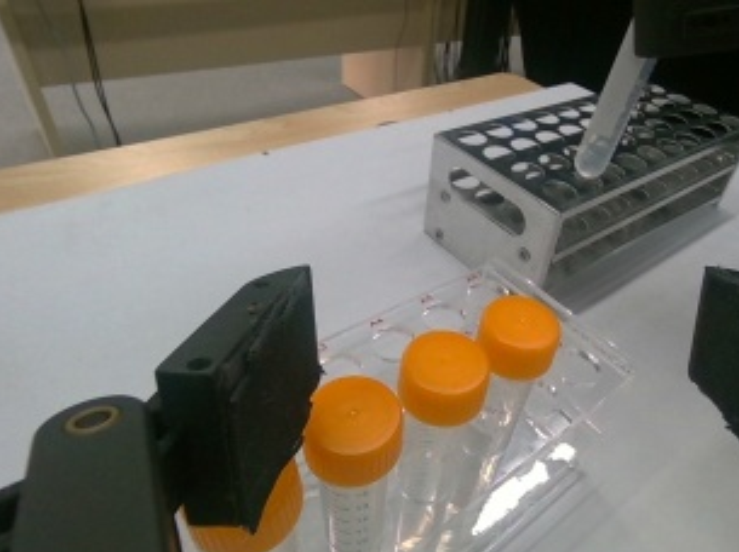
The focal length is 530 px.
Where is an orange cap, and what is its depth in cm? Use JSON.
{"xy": [519, 335], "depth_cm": 13.0}
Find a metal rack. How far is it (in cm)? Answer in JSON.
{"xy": [519, 211], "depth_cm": 30.5}
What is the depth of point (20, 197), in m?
0.378
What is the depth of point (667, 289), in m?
0.353
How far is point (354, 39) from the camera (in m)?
1.634
